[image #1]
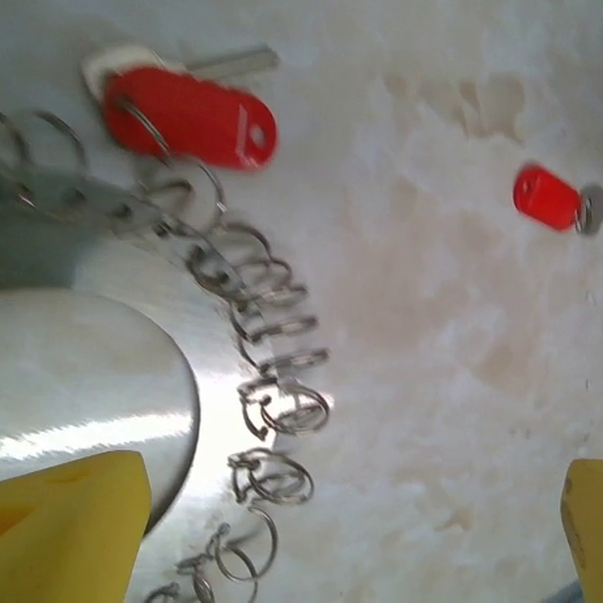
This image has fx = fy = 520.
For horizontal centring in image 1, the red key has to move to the right.
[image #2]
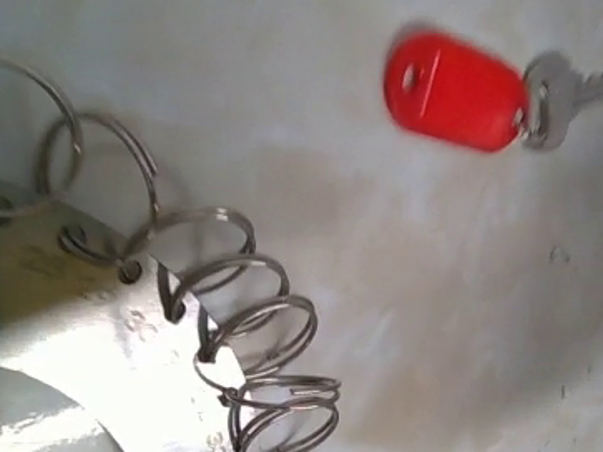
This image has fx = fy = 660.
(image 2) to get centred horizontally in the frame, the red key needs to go left.
